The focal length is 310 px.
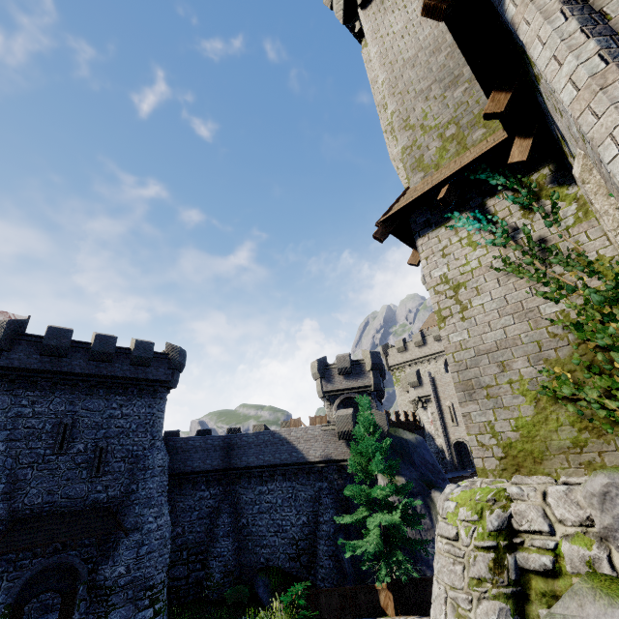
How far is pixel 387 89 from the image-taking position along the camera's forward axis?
9.41m

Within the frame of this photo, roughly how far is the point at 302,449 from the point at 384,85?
23.4 m

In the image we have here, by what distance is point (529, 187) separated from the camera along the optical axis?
224 inches

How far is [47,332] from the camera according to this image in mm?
19438

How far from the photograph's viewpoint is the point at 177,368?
24.4 metres

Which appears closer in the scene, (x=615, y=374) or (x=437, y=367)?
(x=615, y=374)

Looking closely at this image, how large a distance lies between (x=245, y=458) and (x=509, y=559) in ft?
80.1

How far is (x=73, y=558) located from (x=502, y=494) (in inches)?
917

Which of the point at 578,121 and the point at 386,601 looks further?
the point at 386,601

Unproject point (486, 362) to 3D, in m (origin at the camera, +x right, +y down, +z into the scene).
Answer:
(3.21, 0.95, 5.60)

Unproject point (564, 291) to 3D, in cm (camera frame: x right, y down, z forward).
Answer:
(412, -29, 500)

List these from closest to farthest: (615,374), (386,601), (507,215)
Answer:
(615,374) → (507,215) → (386,601)

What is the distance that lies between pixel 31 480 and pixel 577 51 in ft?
85.3

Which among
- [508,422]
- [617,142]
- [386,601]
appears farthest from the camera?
[386,601]

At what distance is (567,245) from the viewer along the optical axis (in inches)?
202

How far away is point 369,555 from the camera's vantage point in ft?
47.7

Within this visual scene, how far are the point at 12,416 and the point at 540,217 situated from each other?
25634 mm

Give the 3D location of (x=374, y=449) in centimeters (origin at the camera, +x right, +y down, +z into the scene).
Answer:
(385, 825, 1827)

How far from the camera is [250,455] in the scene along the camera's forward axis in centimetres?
2541

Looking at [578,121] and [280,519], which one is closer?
[578,121]

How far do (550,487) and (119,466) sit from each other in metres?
23.7

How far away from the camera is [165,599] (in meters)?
19.0

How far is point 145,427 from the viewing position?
22.0 meters
